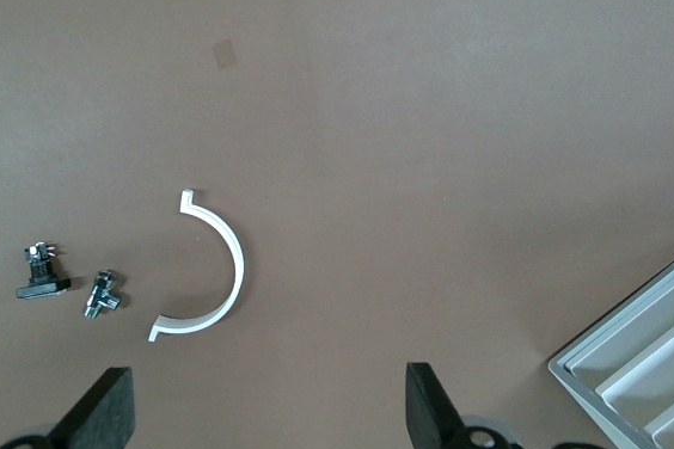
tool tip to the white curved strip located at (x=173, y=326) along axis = 15.7 inches.
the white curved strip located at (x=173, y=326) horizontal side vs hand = Left.
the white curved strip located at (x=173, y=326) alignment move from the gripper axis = Left: 5.8 inches / down: 5.1 inches.
